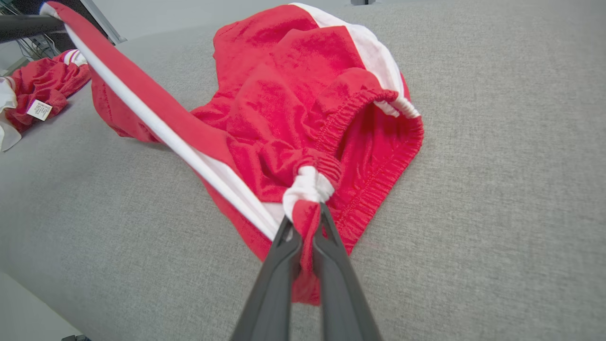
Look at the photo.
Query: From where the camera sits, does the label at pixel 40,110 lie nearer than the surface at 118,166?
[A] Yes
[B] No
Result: [B] No
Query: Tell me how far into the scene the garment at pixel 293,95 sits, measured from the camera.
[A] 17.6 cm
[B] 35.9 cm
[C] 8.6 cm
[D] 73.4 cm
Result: [A] 17.6 cm
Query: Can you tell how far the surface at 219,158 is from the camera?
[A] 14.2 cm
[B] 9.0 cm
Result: [A] 14.2 cm
